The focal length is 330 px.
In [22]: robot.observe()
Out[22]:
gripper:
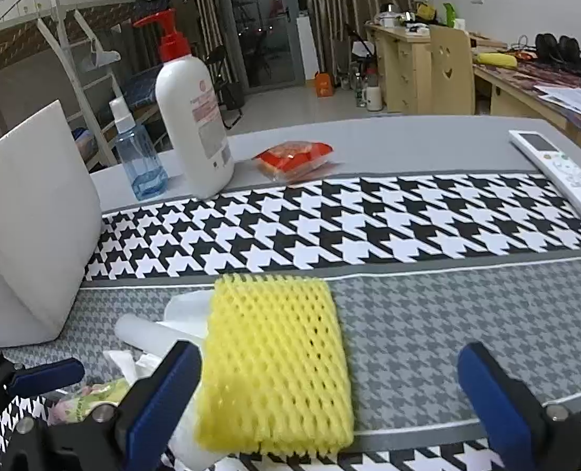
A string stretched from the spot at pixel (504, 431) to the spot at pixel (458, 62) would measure 1012 mm.
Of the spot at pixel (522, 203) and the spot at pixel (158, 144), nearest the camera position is the spot at pixel (522, 203).
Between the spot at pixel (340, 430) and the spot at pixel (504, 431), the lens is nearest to the spot at pixel (504, 431).
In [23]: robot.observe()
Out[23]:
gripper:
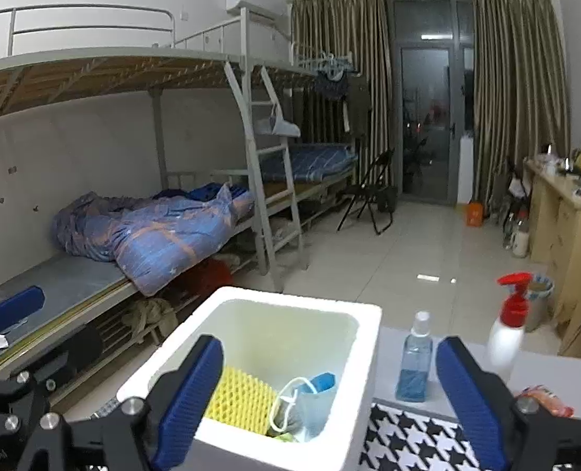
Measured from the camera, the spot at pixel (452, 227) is 2919 mm away.
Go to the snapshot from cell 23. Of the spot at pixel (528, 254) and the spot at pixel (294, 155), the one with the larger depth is the spot at pixel (294, 155).
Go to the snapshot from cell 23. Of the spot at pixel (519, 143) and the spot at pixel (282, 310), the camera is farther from the spot at pixel (519, 143).
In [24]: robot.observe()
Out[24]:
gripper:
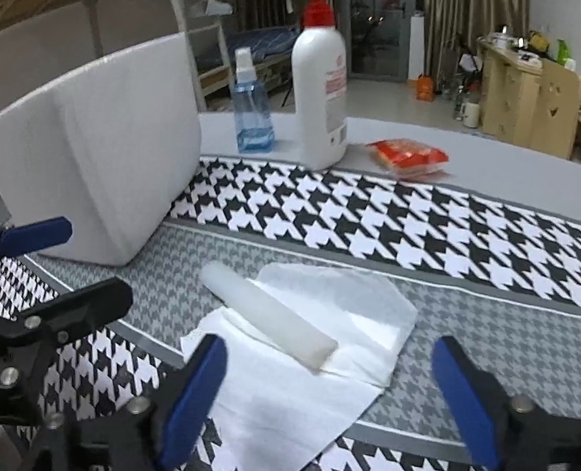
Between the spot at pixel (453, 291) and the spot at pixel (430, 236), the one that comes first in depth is the spot at pixel (453, 291).
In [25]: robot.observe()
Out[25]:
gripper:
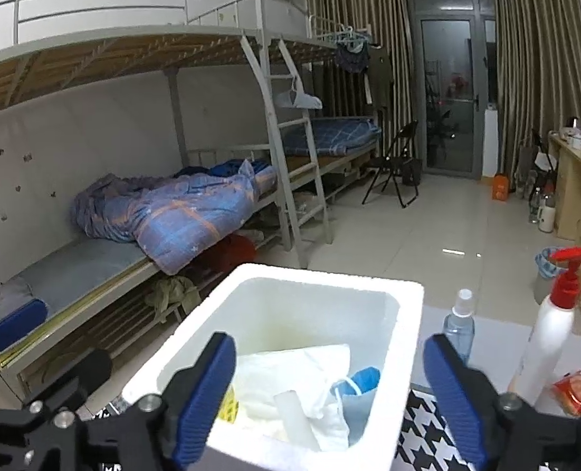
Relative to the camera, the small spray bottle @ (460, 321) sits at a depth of 283 mm.
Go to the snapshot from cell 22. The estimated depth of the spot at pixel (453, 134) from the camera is 349 mm.
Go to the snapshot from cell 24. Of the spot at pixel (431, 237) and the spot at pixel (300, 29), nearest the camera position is the spot at pixel (431, 237).
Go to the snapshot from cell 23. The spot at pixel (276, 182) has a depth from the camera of 2964 mm.
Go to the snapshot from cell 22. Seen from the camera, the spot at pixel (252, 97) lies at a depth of 3579 mm.
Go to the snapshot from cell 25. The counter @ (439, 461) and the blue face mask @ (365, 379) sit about 136 mm from each other.
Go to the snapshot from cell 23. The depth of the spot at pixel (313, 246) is 2724 mm.
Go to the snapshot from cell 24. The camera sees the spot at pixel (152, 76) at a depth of 243 mm.
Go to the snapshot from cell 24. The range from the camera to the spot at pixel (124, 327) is 201 mm.
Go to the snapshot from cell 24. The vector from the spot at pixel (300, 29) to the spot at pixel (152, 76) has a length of 3633 mm.
